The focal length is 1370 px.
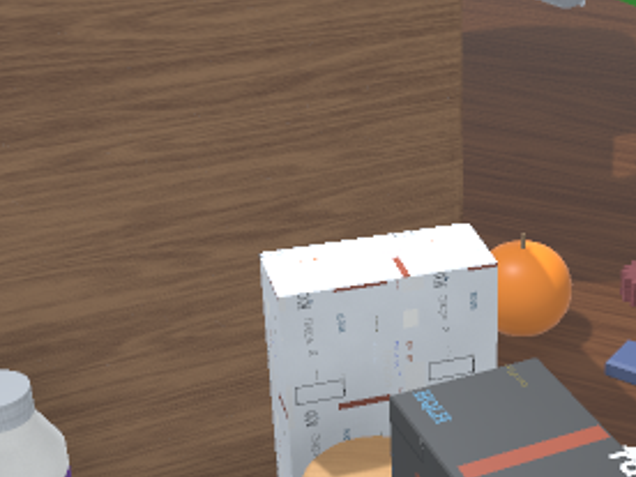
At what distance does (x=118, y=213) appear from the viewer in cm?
64.3

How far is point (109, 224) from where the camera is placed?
644 millimetres

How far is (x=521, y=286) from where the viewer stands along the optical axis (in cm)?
81.1

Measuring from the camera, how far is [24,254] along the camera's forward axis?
636mm

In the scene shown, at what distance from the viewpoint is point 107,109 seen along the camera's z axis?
0.620 metres

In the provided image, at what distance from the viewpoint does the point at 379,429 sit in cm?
58.9

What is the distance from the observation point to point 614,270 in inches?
35.94

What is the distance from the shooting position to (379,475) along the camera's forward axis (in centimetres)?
55.4
